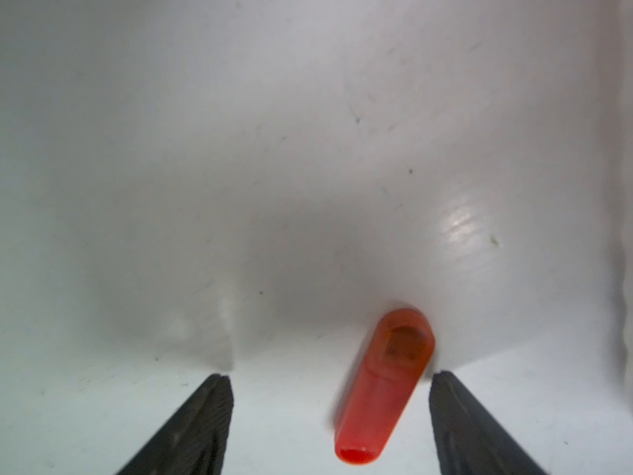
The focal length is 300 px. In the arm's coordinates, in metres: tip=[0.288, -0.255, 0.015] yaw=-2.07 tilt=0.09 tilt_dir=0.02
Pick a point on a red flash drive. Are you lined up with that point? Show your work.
Red flash drive: pixel (401, 348)
Where the gripper would land: (336, 369)
Error right in the picture ≈ 0.020 m
Error up in the picture ≈ 0.015 m
Picture right, in the arm's axes = (cos(yaw), sin(yaw)) = (cos(-2.07), sin(-2.07)) = (-0.479, -0.878)
Picture up, in the arm's axes = (-sin(yaw), cos(yaw)) = (0.878, -0.479)
Move = error right * picture right + error up * picture up = 0.020 * (-0.479, -0.878) + 0.015 * (0.878, -0.479) = (0.004, -0.025) m
New position = tip + move = (0.288, -0.255) + (0.004, -0.025) = (0.292, -0.280) m
Distance to move = sqrt(0.004^2 + (-0.025)^2) = 0.025 m
Lined up (within 0.02 m)? 0.025 >= 0.02, so no
